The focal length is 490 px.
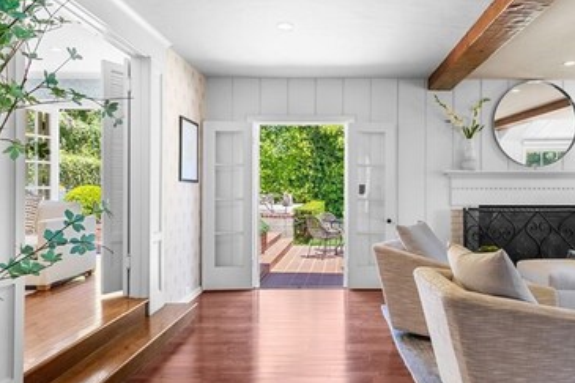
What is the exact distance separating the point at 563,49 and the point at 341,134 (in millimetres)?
7507

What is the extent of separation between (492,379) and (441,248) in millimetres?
1943

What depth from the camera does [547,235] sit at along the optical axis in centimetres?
535

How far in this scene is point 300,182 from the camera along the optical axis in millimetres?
11792

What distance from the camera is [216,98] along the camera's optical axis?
19.2 feet

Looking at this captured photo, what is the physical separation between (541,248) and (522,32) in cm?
269

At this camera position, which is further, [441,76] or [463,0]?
[441,76]

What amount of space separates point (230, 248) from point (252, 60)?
7.15 ft

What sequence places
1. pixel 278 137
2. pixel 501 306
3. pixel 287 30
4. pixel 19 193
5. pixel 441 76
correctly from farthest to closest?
pixel 278 137 > pixel 441 76 > pixel 287 30 > pixel 19 193 > pixel 501 306

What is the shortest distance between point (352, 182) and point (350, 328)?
2024mm

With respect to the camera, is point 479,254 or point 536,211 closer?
point 479,254

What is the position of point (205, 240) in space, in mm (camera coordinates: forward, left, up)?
(5799, 920, -559)

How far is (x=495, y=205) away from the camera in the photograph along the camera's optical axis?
5.48 metres

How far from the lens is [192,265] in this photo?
549 cm

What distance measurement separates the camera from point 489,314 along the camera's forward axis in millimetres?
2030

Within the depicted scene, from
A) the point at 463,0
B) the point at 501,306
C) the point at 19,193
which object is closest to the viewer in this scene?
the point at 501,306

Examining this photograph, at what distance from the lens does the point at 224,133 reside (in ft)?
19.1

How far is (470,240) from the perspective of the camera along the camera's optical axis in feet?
17.9

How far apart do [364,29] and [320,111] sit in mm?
1898

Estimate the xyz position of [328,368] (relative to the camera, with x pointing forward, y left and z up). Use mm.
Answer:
(3248, -282, -1164)

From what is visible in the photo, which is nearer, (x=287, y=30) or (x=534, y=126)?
(x=287, y=30)

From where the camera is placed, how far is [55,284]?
500 centimetres

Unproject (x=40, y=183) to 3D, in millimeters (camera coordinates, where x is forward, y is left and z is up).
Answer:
(7317, 3446, 119)
